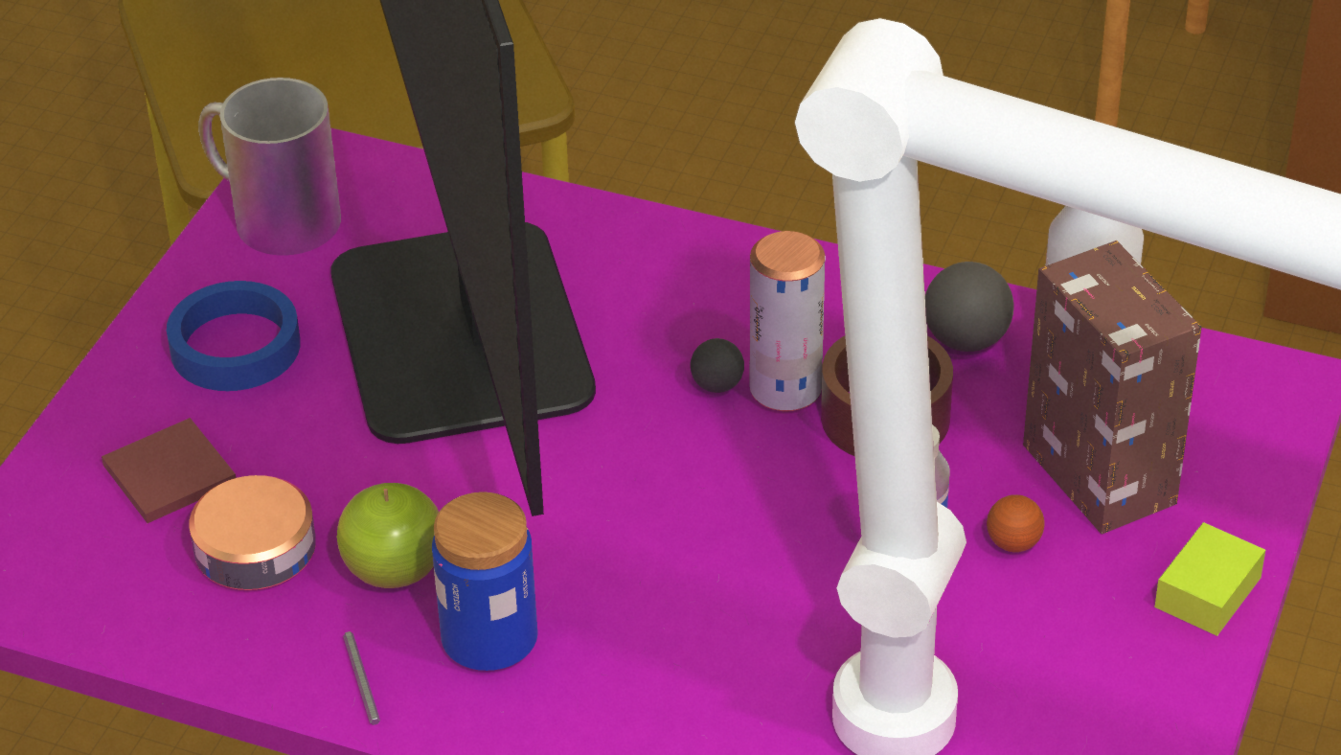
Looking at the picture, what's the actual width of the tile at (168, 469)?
Around 0.07 meters

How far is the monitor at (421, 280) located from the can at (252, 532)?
Around 0.31 meters

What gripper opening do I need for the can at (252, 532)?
Around 0.08 meters

